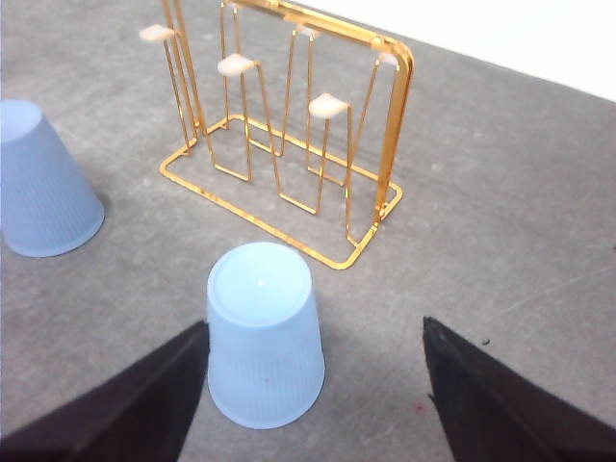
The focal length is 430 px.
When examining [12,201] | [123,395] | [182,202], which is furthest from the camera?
[182,202]

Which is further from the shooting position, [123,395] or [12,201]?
[12,201]

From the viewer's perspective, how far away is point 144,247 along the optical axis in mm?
387

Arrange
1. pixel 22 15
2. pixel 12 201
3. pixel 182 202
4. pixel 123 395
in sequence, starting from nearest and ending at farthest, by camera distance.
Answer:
pixel 123 395 → pixel 12 201 → pixel 182 202 → pixel 22 15

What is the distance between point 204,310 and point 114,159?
0.725ft

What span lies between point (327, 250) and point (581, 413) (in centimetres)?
31.9

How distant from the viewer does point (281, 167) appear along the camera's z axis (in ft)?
1.538

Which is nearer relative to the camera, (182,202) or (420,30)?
(182,202)

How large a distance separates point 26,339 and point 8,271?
0.074 metres

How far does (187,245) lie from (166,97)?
9.80 inches

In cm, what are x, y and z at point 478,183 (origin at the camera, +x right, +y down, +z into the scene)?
(17.4, -5.0, 46.8)

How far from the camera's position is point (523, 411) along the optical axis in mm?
78

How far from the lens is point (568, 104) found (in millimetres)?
583

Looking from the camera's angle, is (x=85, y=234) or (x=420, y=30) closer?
(x=85, y=234)

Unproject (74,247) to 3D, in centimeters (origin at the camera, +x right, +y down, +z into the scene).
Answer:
(-21.1, 1.6, 38.2)

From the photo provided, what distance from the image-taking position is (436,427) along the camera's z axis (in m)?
0.296

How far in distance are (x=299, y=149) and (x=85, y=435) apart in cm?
44.0

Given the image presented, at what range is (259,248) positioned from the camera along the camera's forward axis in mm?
255

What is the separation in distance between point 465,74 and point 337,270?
40.5 centimetres

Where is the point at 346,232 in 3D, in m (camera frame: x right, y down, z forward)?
(0.027, 0.002, 0.402)

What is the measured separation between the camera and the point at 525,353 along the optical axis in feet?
1.103

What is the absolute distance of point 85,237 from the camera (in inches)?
15.21

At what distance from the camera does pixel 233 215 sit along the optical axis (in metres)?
0.419
